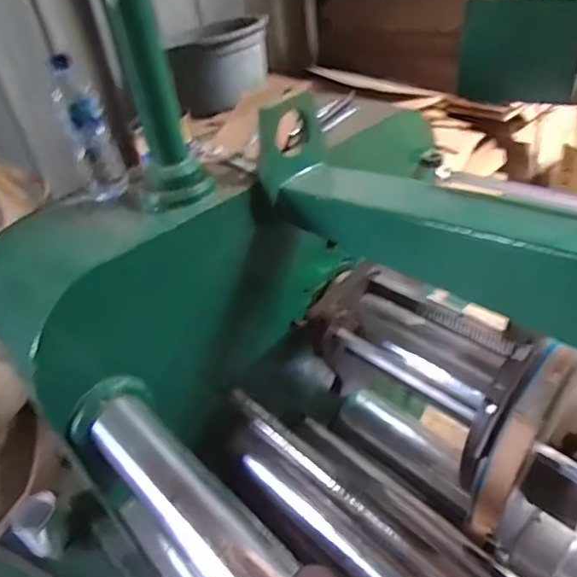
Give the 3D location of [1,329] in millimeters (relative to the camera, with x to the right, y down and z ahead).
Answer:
(-550, 79, 1005)

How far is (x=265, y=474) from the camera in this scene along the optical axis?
1.01m

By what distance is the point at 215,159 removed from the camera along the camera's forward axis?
0.97 m

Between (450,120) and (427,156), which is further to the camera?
(450,120)

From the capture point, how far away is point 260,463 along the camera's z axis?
1.01 m

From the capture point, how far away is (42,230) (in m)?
0.93

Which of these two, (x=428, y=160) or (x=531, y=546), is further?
(x=428, y=160)

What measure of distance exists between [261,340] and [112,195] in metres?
0.40

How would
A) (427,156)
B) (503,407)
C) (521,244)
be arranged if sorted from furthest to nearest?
(427,156)
(503,407)
(521,244)

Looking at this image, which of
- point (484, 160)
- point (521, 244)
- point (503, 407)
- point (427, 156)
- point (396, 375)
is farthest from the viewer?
point (484, 160)

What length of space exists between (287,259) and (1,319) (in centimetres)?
55.2

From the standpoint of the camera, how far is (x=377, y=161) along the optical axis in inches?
42.41

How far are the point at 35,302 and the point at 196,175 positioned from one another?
1.412 feet

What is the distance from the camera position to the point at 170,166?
0.81 m

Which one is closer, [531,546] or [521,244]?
[521,244]

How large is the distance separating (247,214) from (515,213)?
0.43 metres

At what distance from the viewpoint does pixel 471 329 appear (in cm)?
89.5

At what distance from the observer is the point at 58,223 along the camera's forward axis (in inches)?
36.82

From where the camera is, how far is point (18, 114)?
2.23 meters

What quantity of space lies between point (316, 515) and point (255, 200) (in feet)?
1.92

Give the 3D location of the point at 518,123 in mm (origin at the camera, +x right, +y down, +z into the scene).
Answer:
(1130, -812, 2597)

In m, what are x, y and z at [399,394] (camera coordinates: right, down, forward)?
(0.338, 0.325, 1.595)

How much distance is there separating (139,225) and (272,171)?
22.9 centimetres
